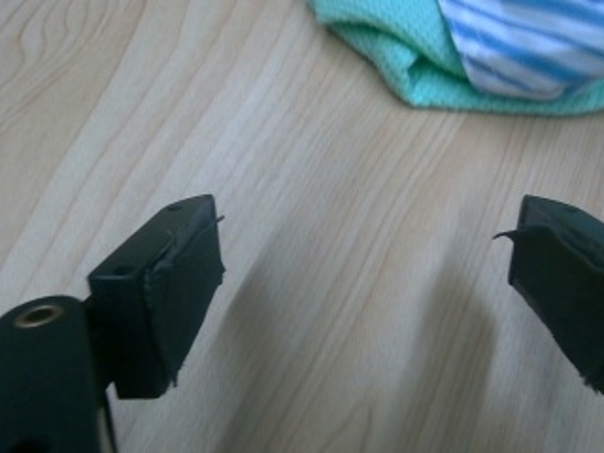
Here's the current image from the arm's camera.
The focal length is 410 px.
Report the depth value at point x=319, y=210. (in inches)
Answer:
4.8
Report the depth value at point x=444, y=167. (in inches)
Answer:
5.0
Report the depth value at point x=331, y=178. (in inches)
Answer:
5.0
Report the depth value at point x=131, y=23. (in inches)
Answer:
6.1
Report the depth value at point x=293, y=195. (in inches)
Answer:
4.9
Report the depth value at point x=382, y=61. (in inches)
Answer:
5.2
